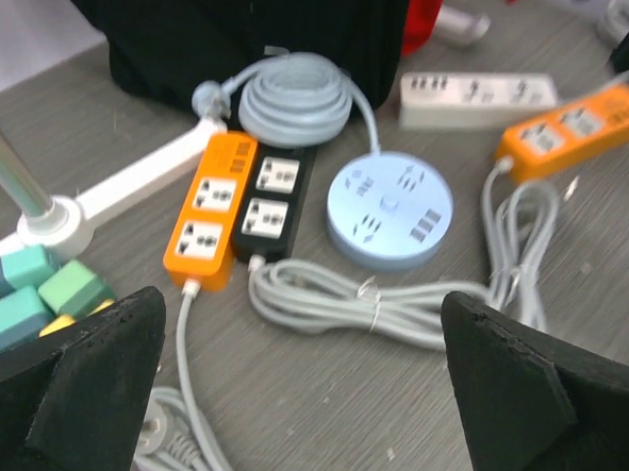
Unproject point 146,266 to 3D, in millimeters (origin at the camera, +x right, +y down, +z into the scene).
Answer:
(-150, 27, 406)

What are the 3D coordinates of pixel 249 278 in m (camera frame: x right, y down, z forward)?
(-0.054, 0.035, 0.378)

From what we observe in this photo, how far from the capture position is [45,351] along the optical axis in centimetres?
9.0

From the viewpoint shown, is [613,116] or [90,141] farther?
[90,141]

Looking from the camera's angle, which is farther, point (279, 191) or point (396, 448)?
point (279, 191)

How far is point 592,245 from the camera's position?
1.351ft

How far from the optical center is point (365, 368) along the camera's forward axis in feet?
1.157

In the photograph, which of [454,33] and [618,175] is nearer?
[618,175]

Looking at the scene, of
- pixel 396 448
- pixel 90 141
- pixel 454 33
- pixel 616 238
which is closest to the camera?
pixel 396 448

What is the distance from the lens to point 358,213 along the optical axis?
396mm

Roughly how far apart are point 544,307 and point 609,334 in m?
0.051

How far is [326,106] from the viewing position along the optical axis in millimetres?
426

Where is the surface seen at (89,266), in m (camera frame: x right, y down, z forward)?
(-0.200, 0.028, 0.406)

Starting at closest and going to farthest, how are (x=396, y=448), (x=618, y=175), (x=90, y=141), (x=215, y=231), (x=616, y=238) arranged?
(x=396, y=448) < (x=215, y=231) < (x=616, y=238) < (x=618, y=175) < (x=90, y=141)

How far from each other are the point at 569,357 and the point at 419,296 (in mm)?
270

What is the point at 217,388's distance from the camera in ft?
1.132

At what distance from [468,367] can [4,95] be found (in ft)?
2.023

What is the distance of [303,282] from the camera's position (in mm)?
370

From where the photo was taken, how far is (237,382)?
1.140 ft

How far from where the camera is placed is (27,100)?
1.742 ft

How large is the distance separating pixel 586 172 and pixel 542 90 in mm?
96

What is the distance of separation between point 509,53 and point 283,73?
29.8cm

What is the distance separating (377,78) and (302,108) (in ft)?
0.277
